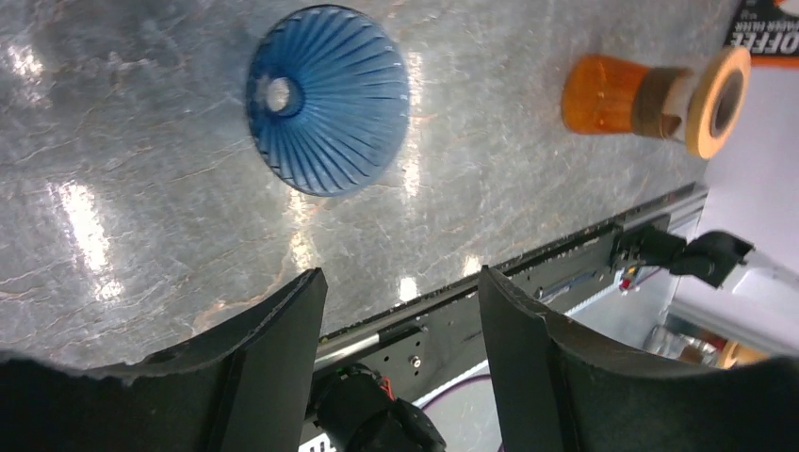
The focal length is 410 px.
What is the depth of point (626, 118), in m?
0.415
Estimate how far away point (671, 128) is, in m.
0.386
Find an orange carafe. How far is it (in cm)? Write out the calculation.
Location: (606, 77)
Opposite edges: (591, 133), (612, 57)
Apparent size = √((612 - 591)² + (133 - 57)²) = 79 px
True size ≈ 8.2 cm
Depth = focal length × true size / apparent size = 410 × 8.2 / 79 = 42.6 cm
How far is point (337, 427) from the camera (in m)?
0.338
